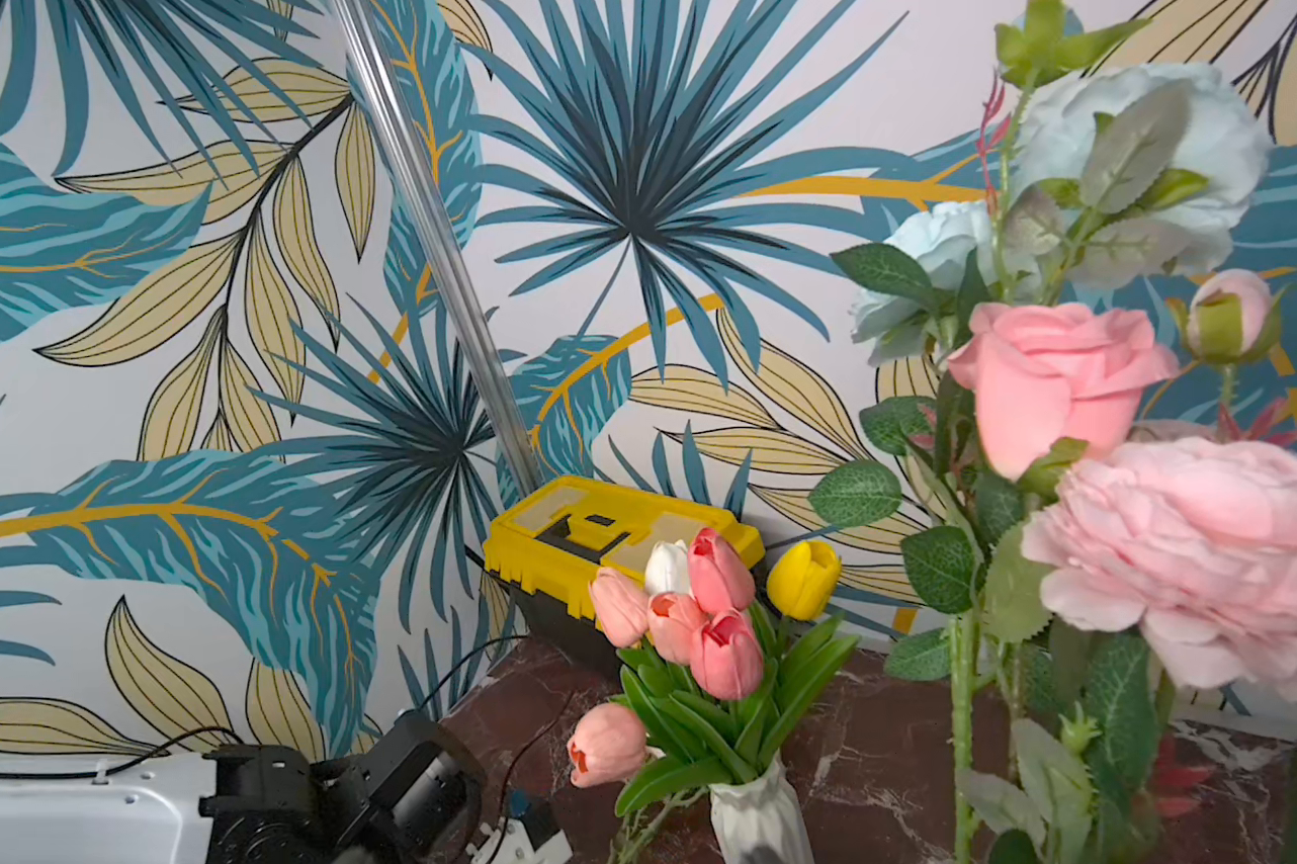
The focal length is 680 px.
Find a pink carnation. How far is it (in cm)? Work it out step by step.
Pixel: (1219, 541)
Opposite edges: (1207, 687), (1250, 441)
Size in the image = sqrt((1250 - 1207)^2 + (687 - 441)^2) = 250 px
Physical size ≈ 6.6 cm
Depth = focal length * physical size / size in the image = 680 * 6.6 / 250 = 18.0 cm
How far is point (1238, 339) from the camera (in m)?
0.238
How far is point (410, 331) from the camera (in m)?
0.925
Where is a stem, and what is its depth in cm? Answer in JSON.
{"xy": [963, 638], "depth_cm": 26.8}
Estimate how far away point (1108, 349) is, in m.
0.205
